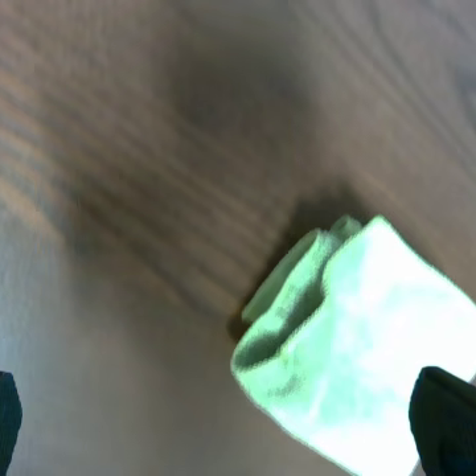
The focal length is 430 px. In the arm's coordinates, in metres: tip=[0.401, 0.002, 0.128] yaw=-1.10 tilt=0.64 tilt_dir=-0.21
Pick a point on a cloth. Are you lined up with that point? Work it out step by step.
Cloth: at (357, 316)
Spot straight below the gripper: (92, 310)
Error right in the picture: about 0.128 m
Error up in the picture: about -0.004 m
Picture right, in the arm's axes = (cos(yaw), sin(yaw)) = (cos(-1.10), sin(-1.10)) = (0.454, -0.891)
Picture up, in the arm's axes = (-sin(yaw), cos(yaw)) = (0.891, 0.454)
Move = error right * picture right + error up * picture up = 0.128 * (0.454, -0.891) + (-0.004) * (0.891, 0.454) = (0.055, -0.116) m
New position = tip + move = (0.401, 0.002) + (0.055, -0.116) = (0.456, -0.114) m
Distance to move = sqrt(0.055^2 + (-0.116)^2) = 0.128 m
Lined up (within 0.02 m)? 0.128 >= 0.02, so no
